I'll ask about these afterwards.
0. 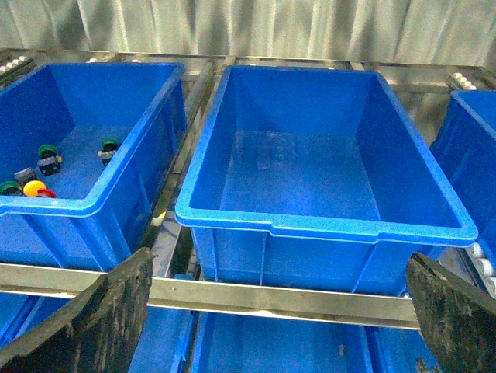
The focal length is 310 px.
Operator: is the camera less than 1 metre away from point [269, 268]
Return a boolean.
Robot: true
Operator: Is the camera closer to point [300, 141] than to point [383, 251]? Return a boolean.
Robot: false
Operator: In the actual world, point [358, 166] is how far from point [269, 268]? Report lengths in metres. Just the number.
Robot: 0.386
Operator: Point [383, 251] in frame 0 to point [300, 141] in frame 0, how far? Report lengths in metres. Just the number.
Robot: 0.455
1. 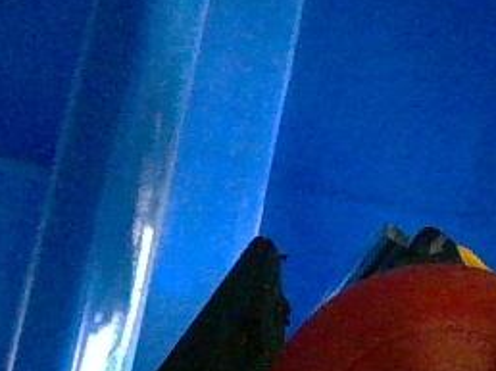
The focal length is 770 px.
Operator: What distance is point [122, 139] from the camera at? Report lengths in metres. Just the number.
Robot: 0.115
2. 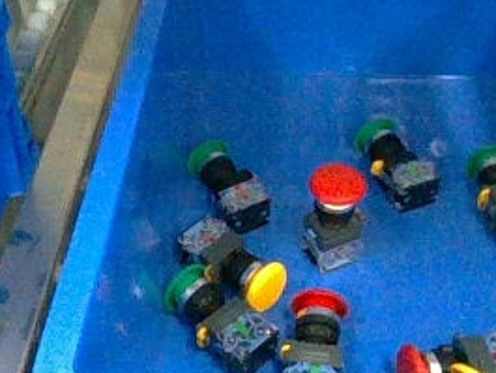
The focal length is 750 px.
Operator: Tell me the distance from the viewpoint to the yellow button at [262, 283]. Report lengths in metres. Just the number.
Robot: 0.507
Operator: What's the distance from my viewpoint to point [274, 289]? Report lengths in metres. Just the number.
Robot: 0.520
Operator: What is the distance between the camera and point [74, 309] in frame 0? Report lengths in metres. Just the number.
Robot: 0.071
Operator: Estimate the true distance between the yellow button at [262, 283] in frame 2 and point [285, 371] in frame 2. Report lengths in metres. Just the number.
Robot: 0.068
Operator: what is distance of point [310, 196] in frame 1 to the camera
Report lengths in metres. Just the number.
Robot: 0.450
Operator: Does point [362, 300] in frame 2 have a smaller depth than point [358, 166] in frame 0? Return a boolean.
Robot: true
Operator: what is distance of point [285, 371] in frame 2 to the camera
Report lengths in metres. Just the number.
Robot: 0.461
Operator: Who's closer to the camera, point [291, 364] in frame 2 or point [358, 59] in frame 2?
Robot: point [291, 364] in frame 2
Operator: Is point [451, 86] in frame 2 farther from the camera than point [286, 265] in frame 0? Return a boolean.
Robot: true
